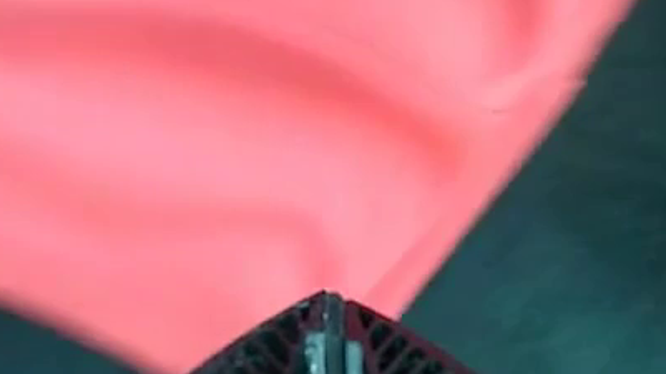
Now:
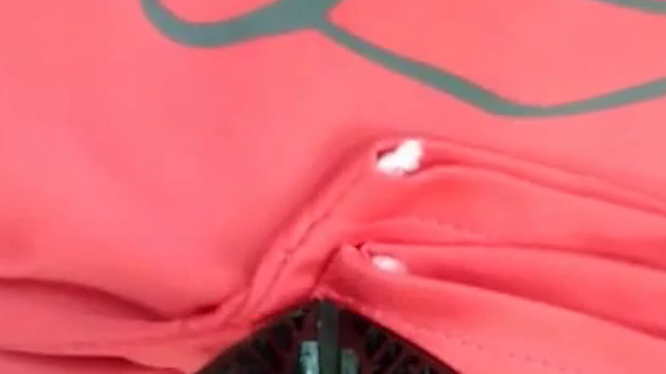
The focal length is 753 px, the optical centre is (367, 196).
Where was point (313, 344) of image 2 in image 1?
moved
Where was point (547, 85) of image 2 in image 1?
out of view
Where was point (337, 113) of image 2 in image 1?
out of view
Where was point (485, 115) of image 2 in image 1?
out of view
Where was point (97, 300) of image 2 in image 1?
out of view
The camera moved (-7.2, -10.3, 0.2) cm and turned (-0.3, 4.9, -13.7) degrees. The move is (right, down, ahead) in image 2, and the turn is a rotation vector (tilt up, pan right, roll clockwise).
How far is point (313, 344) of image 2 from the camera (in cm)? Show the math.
Match in image 1: it moved, so can't triangulate
Estimated depth: about 11.4 cm
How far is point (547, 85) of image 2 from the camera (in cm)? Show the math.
Match in image 1: out of view, so can't triangulate
Estimated depth: about 11.4 cm
